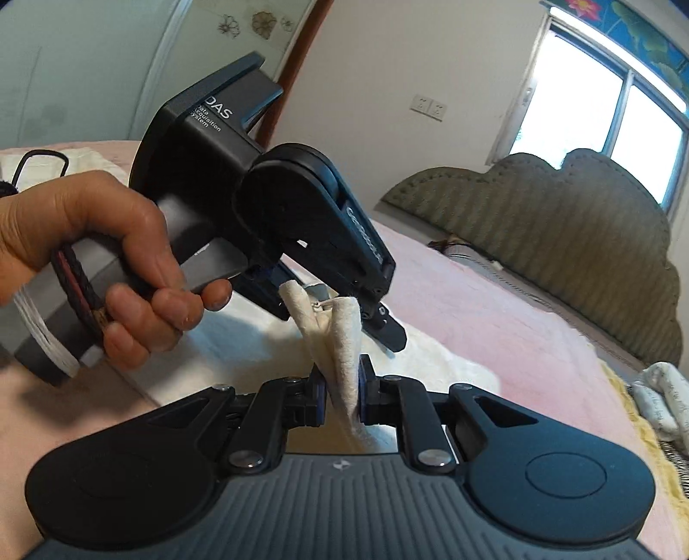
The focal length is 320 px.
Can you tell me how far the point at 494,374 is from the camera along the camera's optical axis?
35.8cm

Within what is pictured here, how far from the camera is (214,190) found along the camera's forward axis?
13.7 cm

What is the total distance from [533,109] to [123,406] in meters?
1.779

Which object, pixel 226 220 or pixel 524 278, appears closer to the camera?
pixel 226 220

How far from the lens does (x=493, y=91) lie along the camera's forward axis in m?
1.226

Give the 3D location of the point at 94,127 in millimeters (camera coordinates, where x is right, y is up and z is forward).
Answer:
(-795, 517, 737)

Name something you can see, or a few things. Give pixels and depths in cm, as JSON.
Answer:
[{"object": "padded olive headboard", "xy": [560, 224], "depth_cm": 123.0}]

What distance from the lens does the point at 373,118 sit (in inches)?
57.04

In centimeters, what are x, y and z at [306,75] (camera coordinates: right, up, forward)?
(-17.2, 114.5, 149.3)

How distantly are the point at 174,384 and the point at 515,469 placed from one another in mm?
193

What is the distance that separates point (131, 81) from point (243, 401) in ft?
3.907

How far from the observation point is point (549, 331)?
60.4 centimetres

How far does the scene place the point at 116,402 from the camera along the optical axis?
15.1 centimetres

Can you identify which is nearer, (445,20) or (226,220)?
(226,220)

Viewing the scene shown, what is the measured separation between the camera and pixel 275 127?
5.358 feet

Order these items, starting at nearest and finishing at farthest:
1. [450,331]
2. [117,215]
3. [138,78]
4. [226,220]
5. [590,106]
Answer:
1. [117,215]
2. [226,220]
3. [450,331]
4. [138,78]
5. [590,106]

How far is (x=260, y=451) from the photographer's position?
5.8cm

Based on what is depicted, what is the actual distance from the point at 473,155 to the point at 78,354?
157.8 cm
